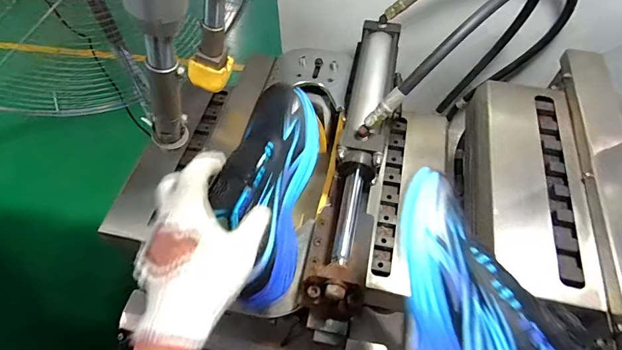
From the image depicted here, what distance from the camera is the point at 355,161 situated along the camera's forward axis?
21.52 inches

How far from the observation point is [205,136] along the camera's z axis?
0.697 m

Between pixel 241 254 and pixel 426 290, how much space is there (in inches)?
6.53

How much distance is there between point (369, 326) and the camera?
0.611 m

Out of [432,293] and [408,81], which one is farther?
[408,81]

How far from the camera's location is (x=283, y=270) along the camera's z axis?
429 mm

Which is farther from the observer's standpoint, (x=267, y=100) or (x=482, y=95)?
(x=482, y=95)

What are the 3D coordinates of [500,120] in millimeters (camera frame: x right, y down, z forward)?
(293, -84, 580)

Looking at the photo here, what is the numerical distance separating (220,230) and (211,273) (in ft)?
0.136

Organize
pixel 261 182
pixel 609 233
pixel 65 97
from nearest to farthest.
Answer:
pixel 261 182 → pixel 609 233 → pixel 65 97

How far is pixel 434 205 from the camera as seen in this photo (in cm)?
34.1

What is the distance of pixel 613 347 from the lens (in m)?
0.407

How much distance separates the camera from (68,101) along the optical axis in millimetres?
920

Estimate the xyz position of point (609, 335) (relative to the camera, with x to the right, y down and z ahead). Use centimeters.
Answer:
(32.9, 17.7, 41.4)

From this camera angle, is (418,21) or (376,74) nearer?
(376,74)

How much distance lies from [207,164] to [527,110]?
0.503 meters

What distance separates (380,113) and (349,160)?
0.081 m

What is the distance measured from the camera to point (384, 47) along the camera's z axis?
0.685 metres

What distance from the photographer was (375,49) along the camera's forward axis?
0.685 meters

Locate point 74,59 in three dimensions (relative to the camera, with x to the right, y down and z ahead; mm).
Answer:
(-587, -287, 933)

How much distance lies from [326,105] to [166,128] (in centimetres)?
35.3

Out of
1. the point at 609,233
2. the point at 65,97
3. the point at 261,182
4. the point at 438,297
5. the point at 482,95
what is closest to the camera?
the point at 438,297

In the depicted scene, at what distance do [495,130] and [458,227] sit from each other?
0.983 ft
